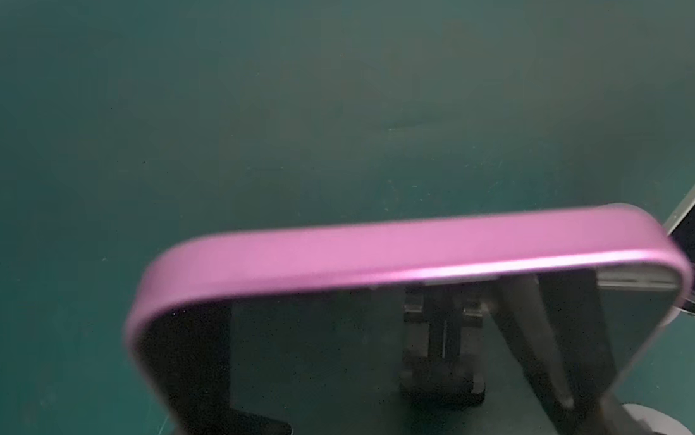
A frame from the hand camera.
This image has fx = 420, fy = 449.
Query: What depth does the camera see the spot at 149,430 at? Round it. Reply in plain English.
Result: That's 25 centimeters.
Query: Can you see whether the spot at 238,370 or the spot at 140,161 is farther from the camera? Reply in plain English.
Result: The spot at 140,161, by depth.
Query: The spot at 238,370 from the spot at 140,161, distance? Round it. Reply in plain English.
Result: Close to 26 centimeters.
